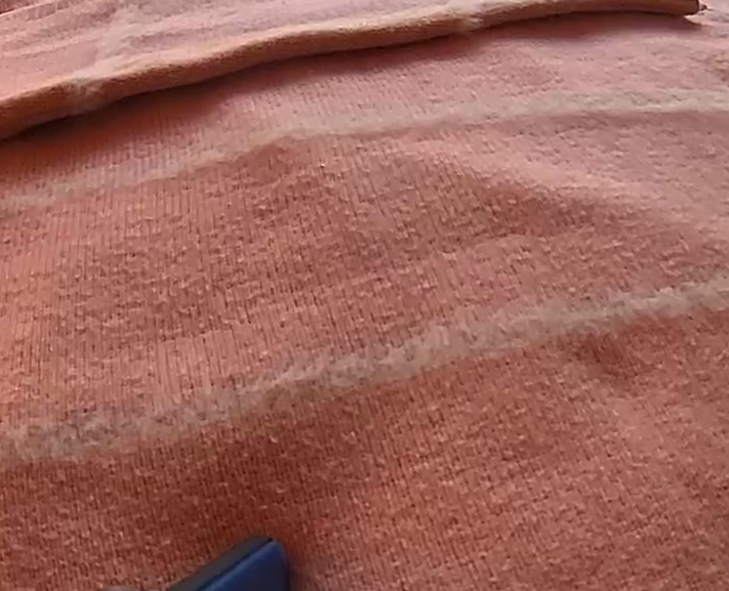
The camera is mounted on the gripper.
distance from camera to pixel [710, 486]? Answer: 14.8 cm
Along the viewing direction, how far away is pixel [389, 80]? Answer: 26.5 cm
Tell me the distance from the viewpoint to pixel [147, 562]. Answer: 14.3 cm
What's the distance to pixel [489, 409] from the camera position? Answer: 16.5 cm
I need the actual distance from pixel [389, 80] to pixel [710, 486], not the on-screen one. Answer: 17.8 cm
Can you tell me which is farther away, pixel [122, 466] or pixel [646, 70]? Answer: pixel [646, 70]
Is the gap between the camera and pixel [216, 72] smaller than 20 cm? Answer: no
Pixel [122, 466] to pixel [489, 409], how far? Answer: 8.2 cm
